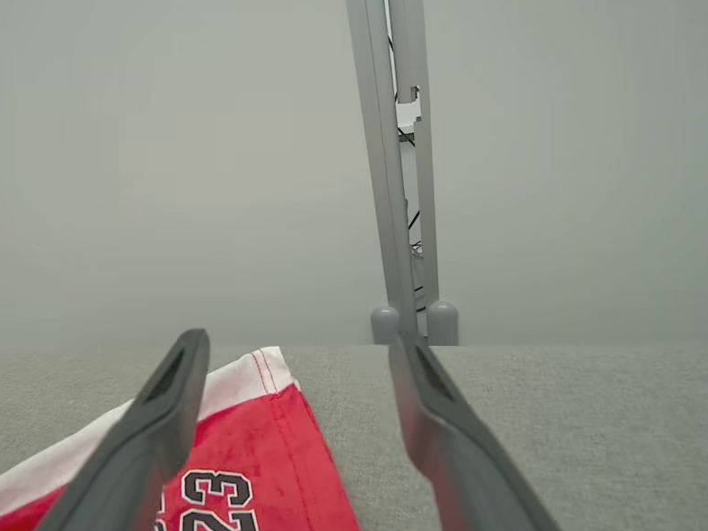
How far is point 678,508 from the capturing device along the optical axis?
0.185 metres

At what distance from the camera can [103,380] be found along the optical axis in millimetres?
320

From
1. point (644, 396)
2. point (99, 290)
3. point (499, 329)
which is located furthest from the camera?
point (99, 290)

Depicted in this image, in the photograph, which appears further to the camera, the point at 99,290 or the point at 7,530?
the point at 99,290

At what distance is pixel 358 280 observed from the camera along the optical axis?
600 millimetres

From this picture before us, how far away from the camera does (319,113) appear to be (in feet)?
1.695

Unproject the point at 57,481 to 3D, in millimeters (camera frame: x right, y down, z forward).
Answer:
(-136, 99, 181)

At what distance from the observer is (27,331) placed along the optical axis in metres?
0.762

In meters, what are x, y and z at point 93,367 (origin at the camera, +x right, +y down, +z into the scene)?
(-0.219, 0.085, 0.344)

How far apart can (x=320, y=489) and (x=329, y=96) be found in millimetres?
428

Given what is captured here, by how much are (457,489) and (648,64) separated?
50.7cm

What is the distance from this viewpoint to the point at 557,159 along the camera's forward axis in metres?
0.502

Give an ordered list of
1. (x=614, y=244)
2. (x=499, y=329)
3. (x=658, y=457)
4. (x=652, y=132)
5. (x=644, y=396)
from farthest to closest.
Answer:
1. (x=499, y=329)
2. (x=614, y=244)
3. (x=652, y=132)
4. (x=644, y=396)
5. (x=658, y=457)

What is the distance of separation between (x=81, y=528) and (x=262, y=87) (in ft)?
1.711

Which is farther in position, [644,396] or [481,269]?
[481,269]

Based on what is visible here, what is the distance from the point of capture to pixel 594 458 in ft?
0.694

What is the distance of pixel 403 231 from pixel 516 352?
0.285 m

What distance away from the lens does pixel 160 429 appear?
73mm

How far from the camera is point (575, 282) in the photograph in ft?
1.822

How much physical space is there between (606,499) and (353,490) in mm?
105

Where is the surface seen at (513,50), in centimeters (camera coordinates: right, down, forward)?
(15.1, -20.6, 46.8)

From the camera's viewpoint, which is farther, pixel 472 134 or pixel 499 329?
pixel 499 329

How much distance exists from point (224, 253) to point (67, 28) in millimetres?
331
